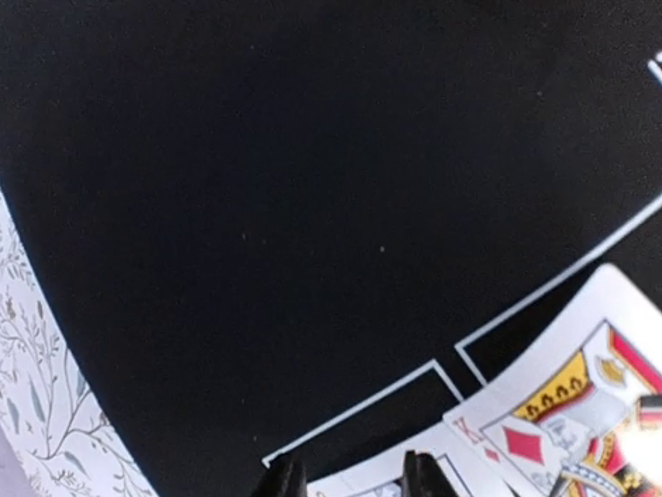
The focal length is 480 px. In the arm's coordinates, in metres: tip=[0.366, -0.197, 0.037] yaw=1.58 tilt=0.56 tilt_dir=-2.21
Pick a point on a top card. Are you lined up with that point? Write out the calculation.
Top card: pixel (627, 442)
Where the gripper would land: (406, 412)
Gap right in the picture ≈ 0.058 m
Gap up in the picture ≈ 0.003 m
Picture right, in the arm's axes = (cos(yaw), sin(yaw)) = (cos(1.58), sin(1.58)) = (-0.009, 1.000)
Picture up, in the arm's axes = (-sin(yaw), cos(yaw)) = (-1.000, -0.009)
Move = gap right × picture right + gap up × picture up = 0.058 × (-0.009, 1.000) + 0.003 × (-1.000, -0.009) = (-0.004, 0.058) m
Target = tip + move = (0.366, -0.197) + (-0.004, 0.058) = (0.362, -0.139) m
Distance to move = √((-0.004)² + 0.058²) = 0.058 m
Lined up (within 0.02 m)? 0.058 ≥ 0.02, so no
